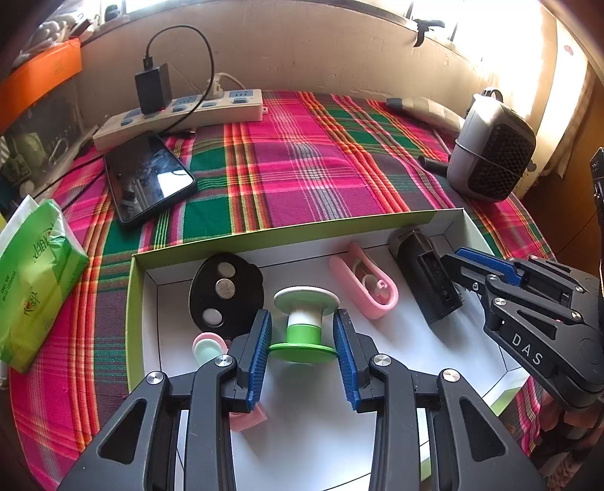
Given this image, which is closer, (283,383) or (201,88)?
(283,383)

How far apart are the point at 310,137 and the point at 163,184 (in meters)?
0.17

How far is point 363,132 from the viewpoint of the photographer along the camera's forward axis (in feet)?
0.93

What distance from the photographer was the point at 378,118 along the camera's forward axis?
12.90 inches

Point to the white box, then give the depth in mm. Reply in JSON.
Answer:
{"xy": [434, 217], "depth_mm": 157}

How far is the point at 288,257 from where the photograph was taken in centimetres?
14.2

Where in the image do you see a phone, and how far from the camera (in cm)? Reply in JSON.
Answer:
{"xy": [149, 178], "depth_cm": 17.2}

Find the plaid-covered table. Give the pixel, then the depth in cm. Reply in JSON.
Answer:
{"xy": [302, 170], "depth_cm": 20.9}

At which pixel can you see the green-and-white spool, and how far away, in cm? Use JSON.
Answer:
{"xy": [304, 321], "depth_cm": 10.6}

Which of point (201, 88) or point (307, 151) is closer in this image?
point (307, 151)

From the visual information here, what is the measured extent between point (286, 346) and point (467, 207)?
259 mm

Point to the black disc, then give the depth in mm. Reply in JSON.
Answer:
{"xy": [227, 291], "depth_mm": 110}

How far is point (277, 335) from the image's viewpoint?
0.412ft

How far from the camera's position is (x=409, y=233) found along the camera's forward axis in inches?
5.99

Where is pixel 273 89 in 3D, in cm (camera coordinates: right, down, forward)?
(-5.6, -32.6, 36.5)

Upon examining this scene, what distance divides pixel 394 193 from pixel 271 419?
213 mm

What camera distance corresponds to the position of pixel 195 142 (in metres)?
0.22

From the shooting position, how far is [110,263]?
0.433 ft

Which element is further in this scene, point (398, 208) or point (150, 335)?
point (398, 208)

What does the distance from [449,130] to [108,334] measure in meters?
0.55

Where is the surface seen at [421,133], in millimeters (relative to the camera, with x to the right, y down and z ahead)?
(211, -219, 329)

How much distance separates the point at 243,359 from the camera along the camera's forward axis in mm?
79
